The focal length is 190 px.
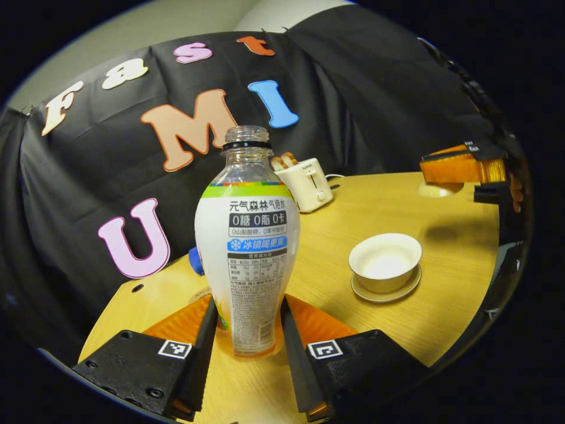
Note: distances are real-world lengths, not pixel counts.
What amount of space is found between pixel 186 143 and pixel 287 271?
0.715 m

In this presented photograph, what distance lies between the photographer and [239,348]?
3.85 inches

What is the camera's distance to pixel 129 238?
20.57 inches

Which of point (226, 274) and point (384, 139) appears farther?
point (384, 139)

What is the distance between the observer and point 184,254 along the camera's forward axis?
2.136 ft

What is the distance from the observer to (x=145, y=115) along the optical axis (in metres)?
0.498

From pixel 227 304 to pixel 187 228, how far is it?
0.655 meters

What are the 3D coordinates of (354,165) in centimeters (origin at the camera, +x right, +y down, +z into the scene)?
(42.9, -30.7, 102.3)

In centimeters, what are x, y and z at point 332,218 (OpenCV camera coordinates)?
(13.7, 2.0, 49.5)

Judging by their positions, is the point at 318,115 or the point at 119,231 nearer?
the point at 119,231

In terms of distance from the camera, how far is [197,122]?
0.615 m

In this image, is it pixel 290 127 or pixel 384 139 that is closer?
pixel 290 127

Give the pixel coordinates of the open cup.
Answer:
[384, 263]

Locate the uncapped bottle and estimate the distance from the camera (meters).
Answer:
(246,248), 0.078 meters

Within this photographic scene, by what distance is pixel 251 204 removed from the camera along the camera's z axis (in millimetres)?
81

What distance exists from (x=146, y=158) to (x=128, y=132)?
160mm

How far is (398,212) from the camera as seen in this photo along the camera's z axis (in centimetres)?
36.7

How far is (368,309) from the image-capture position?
0.548 ft

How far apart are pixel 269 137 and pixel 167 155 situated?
45.4 centimetres
